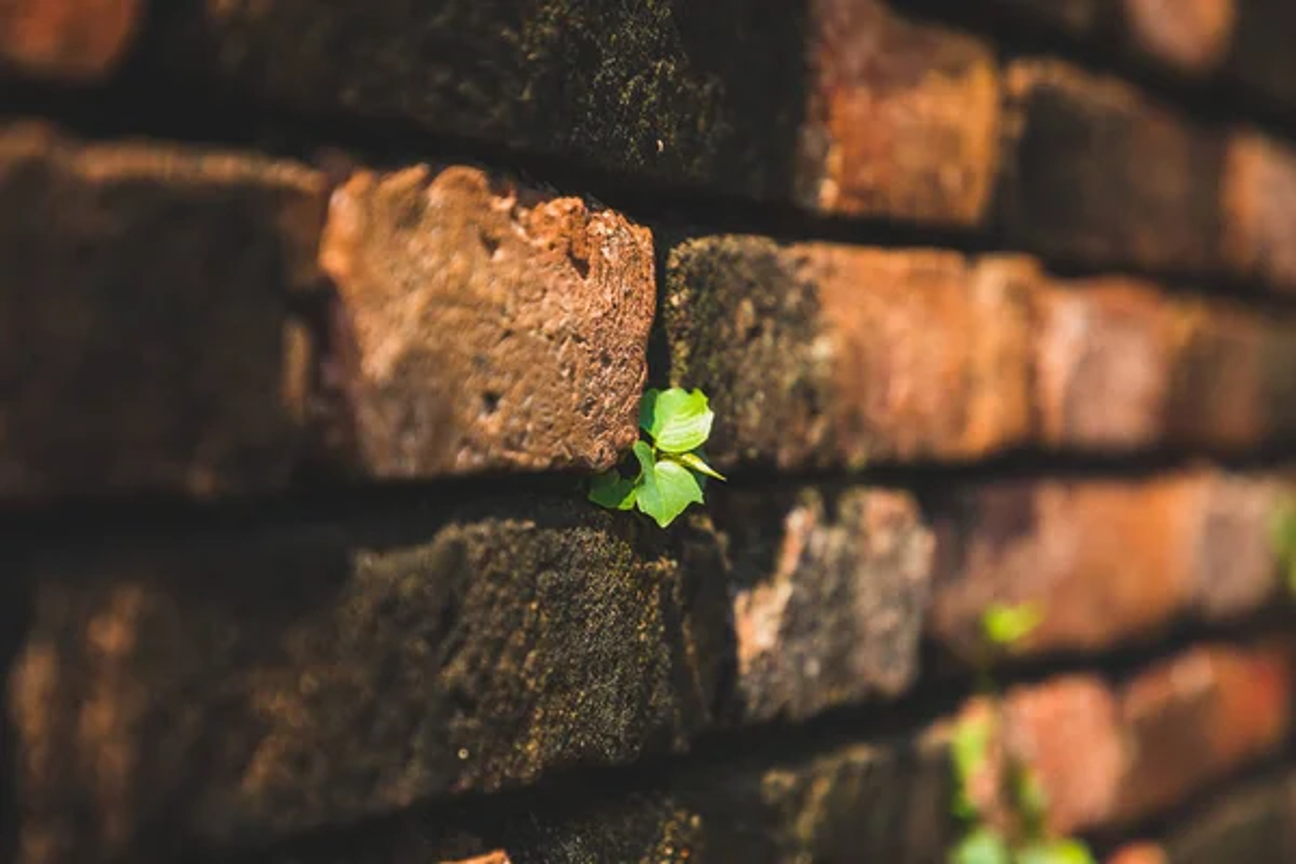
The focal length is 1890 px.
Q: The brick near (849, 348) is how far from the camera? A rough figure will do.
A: Depth: 67 cm.
